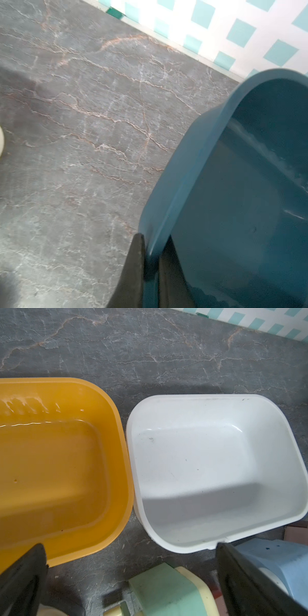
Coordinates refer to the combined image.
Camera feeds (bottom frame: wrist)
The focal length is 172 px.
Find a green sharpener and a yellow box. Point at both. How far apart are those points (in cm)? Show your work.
Green sharpener: pixel (165, 591), depth: about 15.5 cm
Yellow box: pixel (0, 472), depth: about 20.0 cm
Offset across the image: about 20.6 cm
Depth offset = 20.0 - 15.5 = 4.5 cm
Distance = sqrt(offset across the image^2 + depth offset^2) = sqrt(20.6^2 + 4.5^2) = 21.1 cm
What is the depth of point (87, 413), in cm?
22.9
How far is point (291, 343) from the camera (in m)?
0.421
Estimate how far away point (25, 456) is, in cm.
21.1
